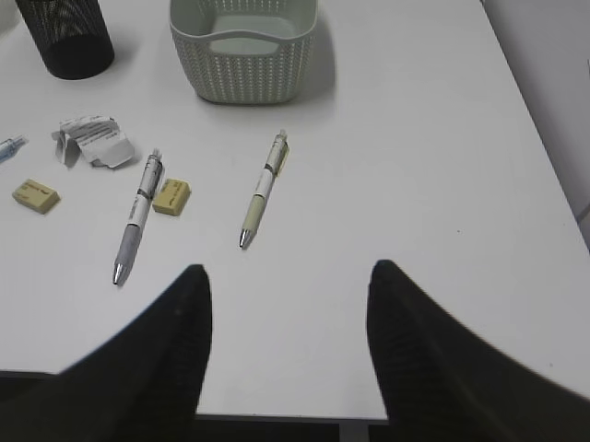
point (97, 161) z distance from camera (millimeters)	438
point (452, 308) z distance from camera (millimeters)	362
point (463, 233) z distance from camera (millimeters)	406
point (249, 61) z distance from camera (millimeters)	438
